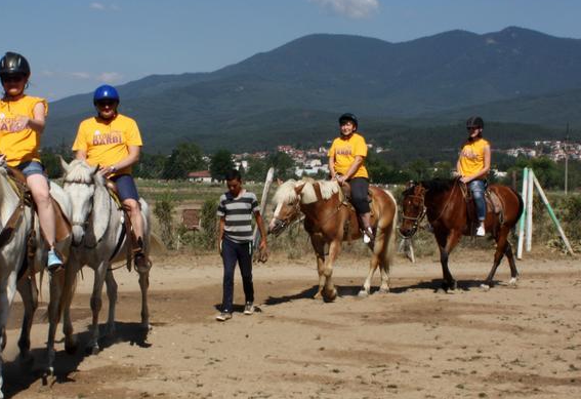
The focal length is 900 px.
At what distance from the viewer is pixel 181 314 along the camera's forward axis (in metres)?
13.8

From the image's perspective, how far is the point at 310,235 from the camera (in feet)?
51.3

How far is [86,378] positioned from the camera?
9.37m

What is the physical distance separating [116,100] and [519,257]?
15.2m

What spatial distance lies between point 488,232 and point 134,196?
8.75 meters

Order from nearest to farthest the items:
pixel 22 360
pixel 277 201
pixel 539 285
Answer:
pixel 22 360
pixel 277 201
pixel 539 285

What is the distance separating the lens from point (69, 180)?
988 centimetres

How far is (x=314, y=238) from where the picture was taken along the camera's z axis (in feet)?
51.0

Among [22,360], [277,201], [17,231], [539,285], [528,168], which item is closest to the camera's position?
[17,231]

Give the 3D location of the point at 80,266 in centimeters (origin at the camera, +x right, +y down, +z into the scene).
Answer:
(-241, 76, 1019)

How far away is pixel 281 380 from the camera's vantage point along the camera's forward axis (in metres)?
9.63

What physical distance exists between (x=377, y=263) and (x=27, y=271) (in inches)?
347

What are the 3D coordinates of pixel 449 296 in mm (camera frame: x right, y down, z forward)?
(2812, 1731, 15982)

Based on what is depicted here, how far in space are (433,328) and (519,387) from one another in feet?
11.0

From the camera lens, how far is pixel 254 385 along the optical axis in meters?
9.36

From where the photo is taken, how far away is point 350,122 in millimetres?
15543

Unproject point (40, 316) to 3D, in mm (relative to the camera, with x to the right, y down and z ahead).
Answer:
(-3590, 1676, 12687)

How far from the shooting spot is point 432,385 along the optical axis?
31.4ft

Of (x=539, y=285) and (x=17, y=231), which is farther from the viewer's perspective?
(x=539, y=285)

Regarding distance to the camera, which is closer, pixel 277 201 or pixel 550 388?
pixel 550 388

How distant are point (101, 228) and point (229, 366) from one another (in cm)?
216

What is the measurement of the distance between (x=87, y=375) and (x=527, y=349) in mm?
5568

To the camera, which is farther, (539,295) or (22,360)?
(539,295)
